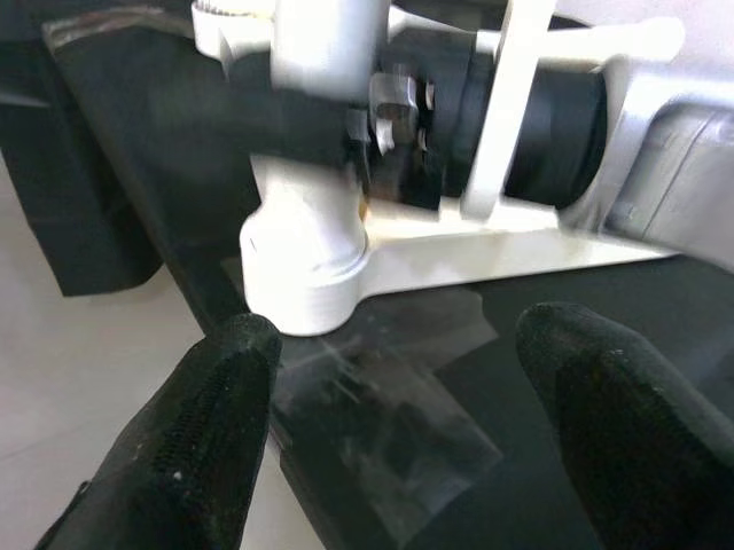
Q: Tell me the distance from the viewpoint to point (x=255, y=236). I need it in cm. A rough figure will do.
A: 20 cm
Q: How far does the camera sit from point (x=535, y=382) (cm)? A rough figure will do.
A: 9 cm
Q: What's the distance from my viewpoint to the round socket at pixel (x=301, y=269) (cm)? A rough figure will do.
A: 20 cm
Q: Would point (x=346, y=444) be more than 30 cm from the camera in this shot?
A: No
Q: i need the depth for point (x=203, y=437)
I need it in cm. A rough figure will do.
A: 6 cm
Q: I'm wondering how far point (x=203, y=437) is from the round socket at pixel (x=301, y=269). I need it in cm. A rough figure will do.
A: 14 cm
